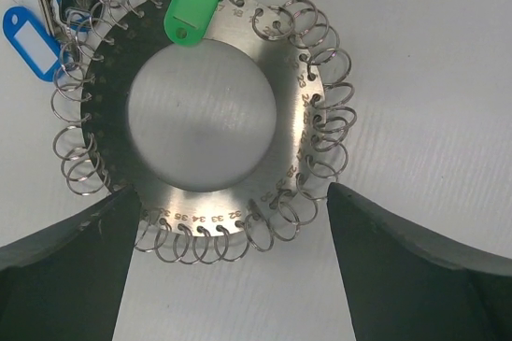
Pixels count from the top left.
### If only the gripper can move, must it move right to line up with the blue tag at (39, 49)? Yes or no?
No

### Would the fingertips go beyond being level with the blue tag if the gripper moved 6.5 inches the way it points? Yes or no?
Yes

